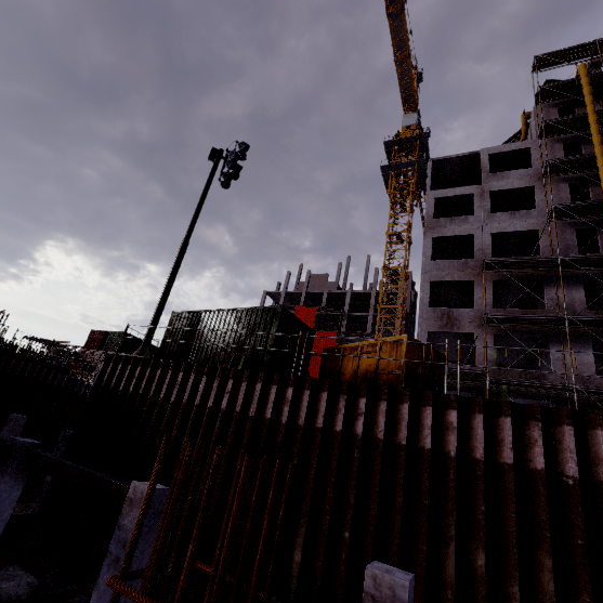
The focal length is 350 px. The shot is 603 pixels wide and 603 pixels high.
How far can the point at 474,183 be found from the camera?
3321 centimetres

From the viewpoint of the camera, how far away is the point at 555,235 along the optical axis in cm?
2278

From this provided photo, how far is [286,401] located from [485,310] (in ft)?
58.1

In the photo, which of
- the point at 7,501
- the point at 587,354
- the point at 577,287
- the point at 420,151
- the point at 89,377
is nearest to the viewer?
the point at 7,501

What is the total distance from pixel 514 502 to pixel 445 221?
24901 mm

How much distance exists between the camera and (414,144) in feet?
164

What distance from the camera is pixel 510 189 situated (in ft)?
90.2

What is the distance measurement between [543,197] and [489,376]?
14.7 m

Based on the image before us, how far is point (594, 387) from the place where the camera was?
65.8 ft

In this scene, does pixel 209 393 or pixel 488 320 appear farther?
pixel 488 320

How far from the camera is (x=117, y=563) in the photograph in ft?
21.5

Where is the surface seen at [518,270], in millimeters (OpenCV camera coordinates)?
(14589, -2129, 24200)

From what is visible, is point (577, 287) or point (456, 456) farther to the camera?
point (577, 287)

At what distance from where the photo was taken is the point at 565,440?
693 cm

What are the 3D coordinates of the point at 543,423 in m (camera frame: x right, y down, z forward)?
(4.81, 2.43, 7.18)

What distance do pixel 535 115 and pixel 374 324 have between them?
34241mm

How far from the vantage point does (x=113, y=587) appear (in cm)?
131

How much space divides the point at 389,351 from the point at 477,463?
3635mm

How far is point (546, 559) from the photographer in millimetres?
6287

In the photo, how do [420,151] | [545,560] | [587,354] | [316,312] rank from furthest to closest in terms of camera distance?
[316,312]
[420,151]
[587,354]
[545,560]

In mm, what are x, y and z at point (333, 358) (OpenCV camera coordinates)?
(1090, 1974, 12015)

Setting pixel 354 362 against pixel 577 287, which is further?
pixel 577 287

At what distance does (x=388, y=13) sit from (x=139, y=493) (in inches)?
2077
